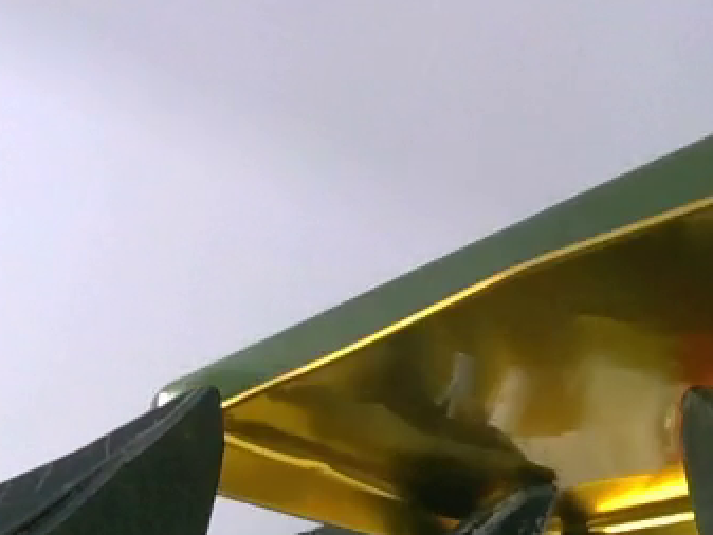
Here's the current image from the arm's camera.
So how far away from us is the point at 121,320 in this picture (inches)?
25.0
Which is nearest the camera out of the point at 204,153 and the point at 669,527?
point at 669,527
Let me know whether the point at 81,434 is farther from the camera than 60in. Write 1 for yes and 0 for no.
0
